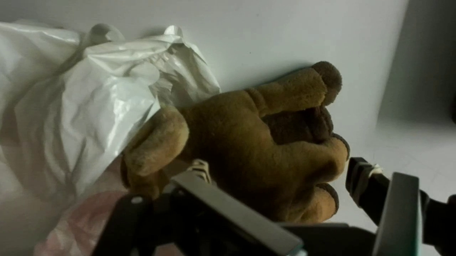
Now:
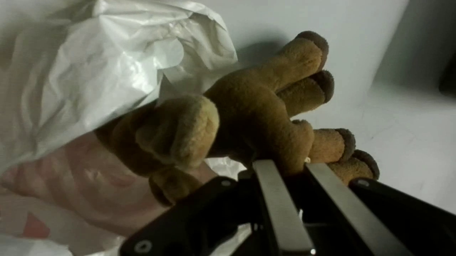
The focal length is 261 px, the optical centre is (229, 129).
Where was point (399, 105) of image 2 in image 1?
[412, 140]
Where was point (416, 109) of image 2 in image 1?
[432, 143]
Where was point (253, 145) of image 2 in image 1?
moved
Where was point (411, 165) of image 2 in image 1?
hidden
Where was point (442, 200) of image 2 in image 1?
out of view
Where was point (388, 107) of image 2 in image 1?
[400, 144]
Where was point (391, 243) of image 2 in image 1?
on the gripper
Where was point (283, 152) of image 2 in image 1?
moved
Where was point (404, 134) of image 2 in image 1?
[424, 170]
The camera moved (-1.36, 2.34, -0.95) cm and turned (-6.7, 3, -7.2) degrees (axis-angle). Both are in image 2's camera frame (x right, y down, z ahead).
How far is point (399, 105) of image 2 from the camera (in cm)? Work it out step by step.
In image 1: (412, 140)
Lens distortion: small
With the camera's turn undone = (412, 140) rotated by (6.7, -3, 7.2) degrees = (391, 131)
Parallax in y = 131 − 105 = 26 px
Pixels from centre = 131 − 129 = 2 px
Depth = (focal length × move down − pixels from centre × move ahead) ÷ parallax = (261 × 2.34 − 2 × (-0.95)) ÷ 26 = (610.74 − (-1.9)) ÷ 26 = 612.64 ÷ 26 = 23.6 cm
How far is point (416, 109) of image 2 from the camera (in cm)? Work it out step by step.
In image 1: (432, 143)
Lens distortion: small
With the camera's turn undone = (432, 143) rotated by (6.7, -3, 7.2) degrees = (409, 136)
Parallax in y = 136 − 109 = 27 px
Pixels from centre = 136 − 129 = 7 px
Depth = (focal length × move down − pixels from centre × move ahead) ÷ parallax = (261 × 2.34 − 7 × (-0.95)) ÷ 27 = (610.74 − (-6.65)) ÷ 27 = 617.39 ÷ 27 = 22.9 cm
